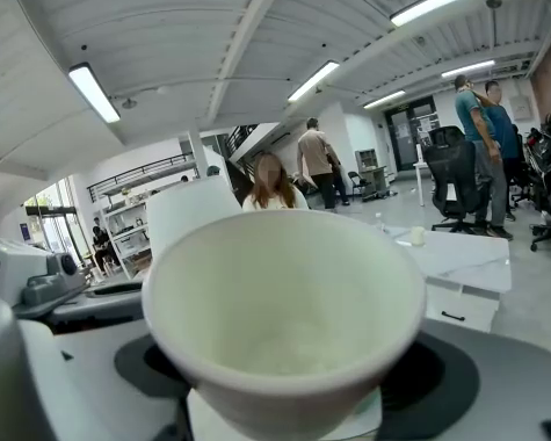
How far off is pixel column 202, row 99 from whoever took this picture?
(A) 16.6ft
(B) 5.0ft
(C) 9.2ft
(D) 2.8ft
Answer: C
Let me know how far beyond pixel column 278, row 87 pixel column 396, row 192 sits along the viewing direction.
(A) 2.1ft
(B) 3.6ft
Answer: A
Of pixel column 313, row 99 and pixel column 400, row 178, which sits deeper in the scene?
(A) pixel column 400, row 178
(B) pixel column 313, row 99
Answer: A
Could you estimate how far pixel column 417, row 192 is from the camera?
(A) 5.6ft
(B) 10.9ft
Answer: B
